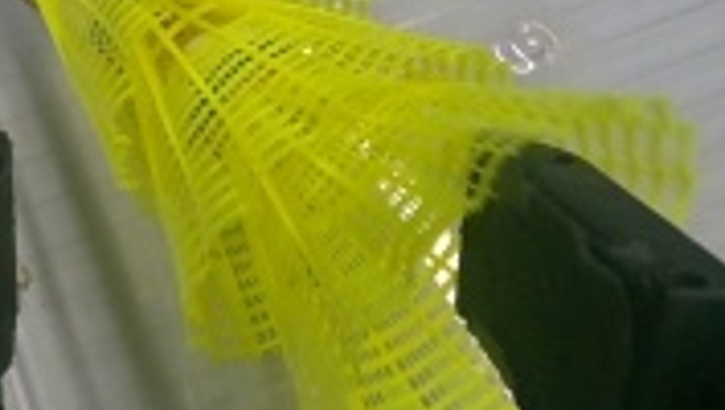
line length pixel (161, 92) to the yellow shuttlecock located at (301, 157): 0.023 m
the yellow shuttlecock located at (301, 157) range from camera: 0.097 m
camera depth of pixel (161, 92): 0.109 m
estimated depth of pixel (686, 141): 0.197 m
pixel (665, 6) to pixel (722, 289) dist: 0.157 m
